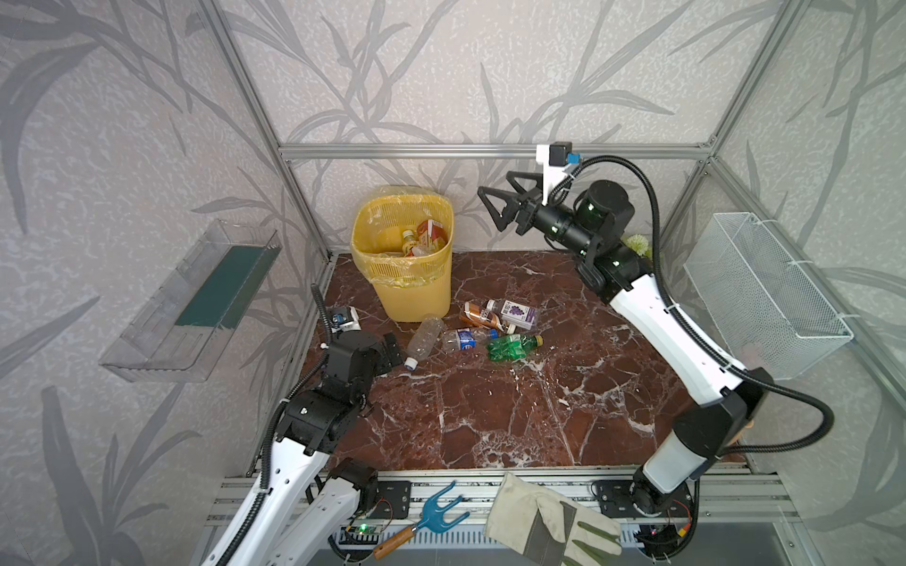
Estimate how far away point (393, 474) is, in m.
0.802
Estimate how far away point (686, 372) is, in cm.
46.6
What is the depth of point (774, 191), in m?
0.793
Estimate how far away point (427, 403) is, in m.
0.894
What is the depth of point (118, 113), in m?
0.552
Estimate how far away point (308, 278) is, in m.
1.174
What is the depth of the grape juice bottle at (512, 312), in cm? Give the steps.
Physical span ≈ 15.3 cm
Edges: (488, 301), (536, 322)
Apparent span = √((536 − 488)² + (322 − 301)²) = 52 px
Focal length ≈ 350 px
Depth = focal length × physical span ÷ apparent span = 350 × 15.3 ÷ 52 = 103.0 cm
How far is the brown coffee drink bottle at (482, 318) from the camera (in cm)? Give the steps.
Physical span ≈ 11.5 cm
Edges: (463, 311), (501, 325)
Apparent span = √((501 − 463)² + (325 − 311)²) = 40 px
Depth = focal length × physical span ÷ apparent span = 350 × 11.5 ÷ 40 = 100.6 cm
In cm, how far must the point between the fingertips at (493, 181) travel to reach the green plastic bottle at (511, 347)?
51.0
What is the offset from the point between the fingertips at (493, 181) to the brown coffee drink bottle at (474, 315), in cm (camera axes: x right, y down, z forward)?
-3.4, 27.0, 39.4
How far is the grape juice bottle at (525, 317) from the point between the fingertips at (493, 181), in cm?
50.7
